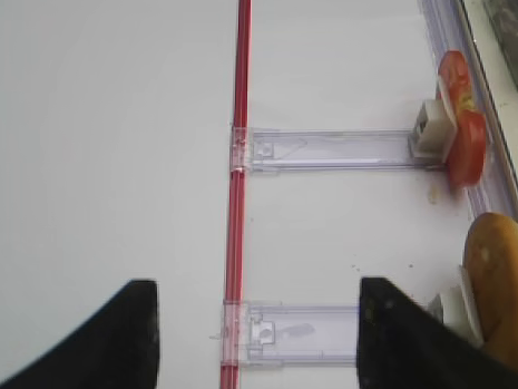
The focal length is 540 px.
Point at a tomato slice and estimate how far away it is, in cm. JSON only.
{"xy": [466, 159], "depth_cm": 34.3}
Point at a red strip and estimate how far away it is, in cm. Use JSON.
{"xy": [235, 235], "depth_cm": 37.1}
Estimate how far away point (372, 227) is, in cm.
37.0
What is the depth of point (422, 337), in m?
0.09
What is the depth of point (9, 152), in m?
0.42
